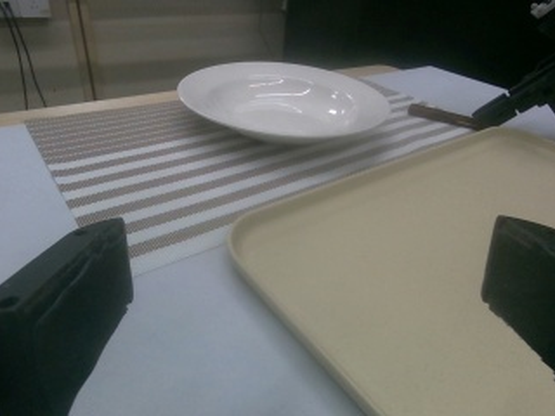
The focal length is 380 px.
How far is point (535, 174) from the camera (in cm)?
34.7
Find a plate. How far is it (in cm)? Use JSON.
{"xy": [287, 103], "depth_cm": 43.0}
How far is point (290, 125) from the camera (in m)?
0.382
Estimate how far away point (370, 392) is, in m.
0.158
